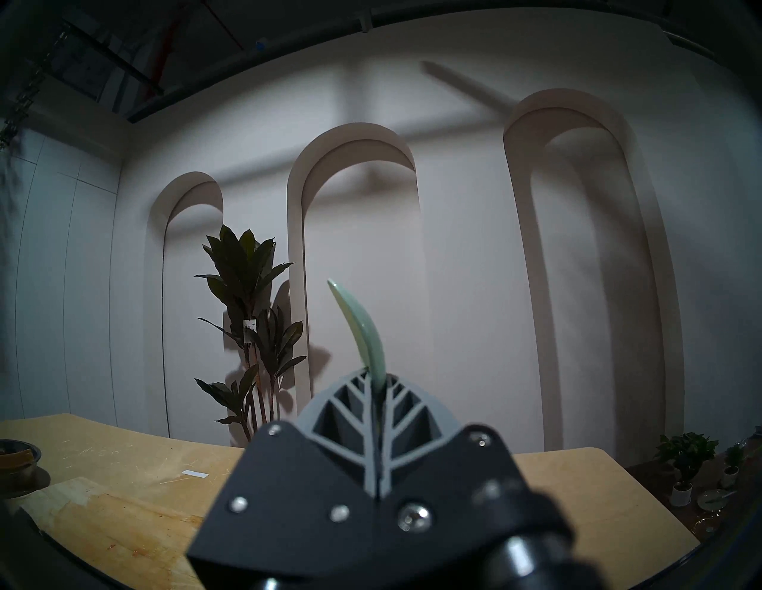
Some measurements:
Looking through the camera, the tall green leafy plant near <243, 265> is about 148.5 cm away.
